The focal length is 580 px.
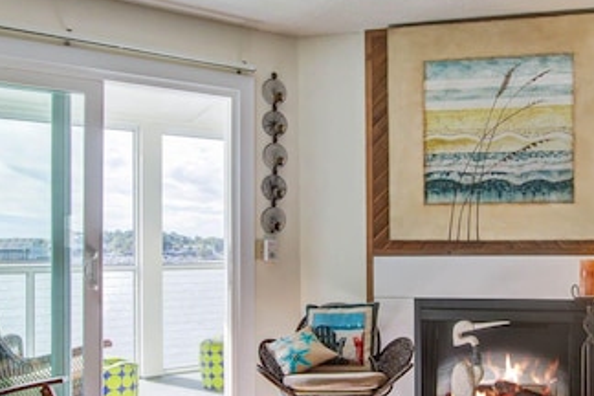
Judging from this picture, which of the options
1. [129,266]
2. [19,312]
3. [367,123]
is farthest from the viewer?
[129,266]

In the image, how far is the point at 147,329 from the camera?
16.2 ft

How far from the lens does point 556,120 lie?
3.09 metres

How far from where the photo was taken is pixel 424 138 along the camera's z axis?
130 inches

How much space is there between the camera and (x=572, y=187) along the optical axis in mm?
3033

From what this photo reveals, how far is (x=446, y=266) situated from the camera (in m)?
3.19

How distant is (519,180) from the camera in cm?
311

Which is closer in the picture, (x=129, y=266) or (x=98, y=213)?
(x=98, y=213)

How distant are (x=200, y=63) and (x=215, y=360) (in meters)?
2.32

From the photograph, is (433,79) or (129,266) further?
(129,266)

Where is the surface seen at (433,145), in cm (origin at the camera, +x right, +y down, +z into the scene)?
(78, -29, 327)

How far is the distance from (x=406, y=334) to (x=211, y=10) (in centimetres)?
209

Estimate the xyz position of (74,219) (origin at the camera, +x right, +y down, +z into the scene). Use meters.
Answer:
(-1.10, 0.12, 3.01)

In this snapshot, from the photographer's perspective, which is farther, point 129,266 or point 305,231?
point 129,266

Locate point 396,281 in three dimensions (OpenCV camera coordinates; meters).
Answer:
(0.58, 0.48, 3.27)

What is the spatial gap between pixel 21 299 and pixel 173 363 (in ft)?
7.82

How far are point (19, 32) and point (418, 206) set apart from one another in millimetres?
2188

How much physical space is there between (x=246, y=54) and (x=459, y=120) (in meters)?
1.28

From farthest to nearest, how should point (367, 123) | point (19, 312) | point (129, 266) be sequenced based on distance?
point (129, 266) > point (367, 123) > point (19, 312)

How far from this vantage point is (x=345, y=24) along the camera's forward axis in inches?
134

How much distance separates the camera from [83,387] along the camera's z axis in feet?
9.63

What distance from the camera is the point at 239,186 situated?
3.38 meters

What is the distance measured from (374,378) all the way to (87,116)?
193cm
